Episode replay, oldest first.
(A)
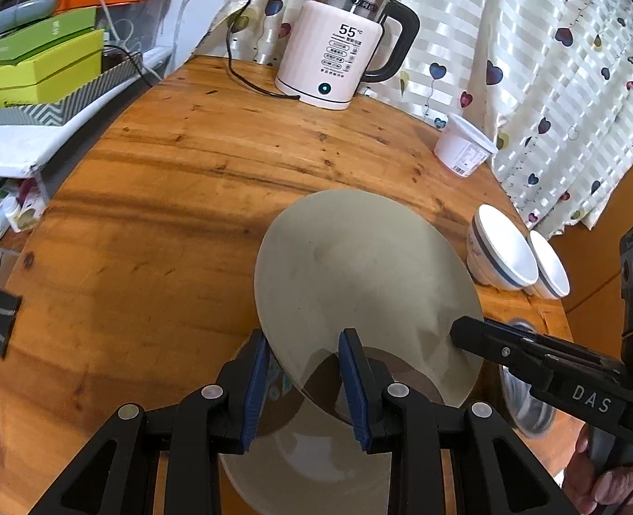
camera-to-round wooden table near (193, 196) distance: 227 millimetres
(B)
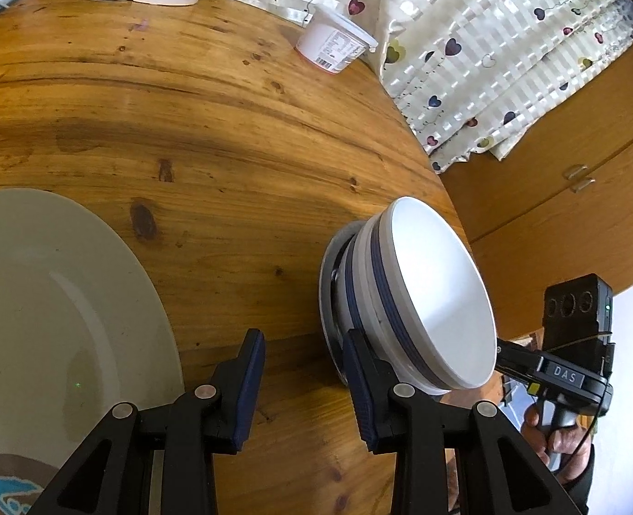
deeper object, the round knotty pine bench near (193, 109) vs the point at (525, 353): the round knotty pine bench near (193, 109)
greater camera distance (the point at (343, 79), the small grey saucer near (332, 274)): the point at (343, 79)
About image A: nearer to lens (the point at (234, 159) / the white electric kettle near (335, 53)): the point at (234, 159)
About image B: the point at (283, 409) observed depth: 136 millimetres
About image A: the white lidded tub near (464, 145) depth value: 425 millimetres
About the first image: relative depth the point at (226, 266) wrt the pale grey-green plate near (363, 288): 38 millimetres
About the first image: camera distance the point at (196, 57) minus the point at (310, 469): 333 millimetres
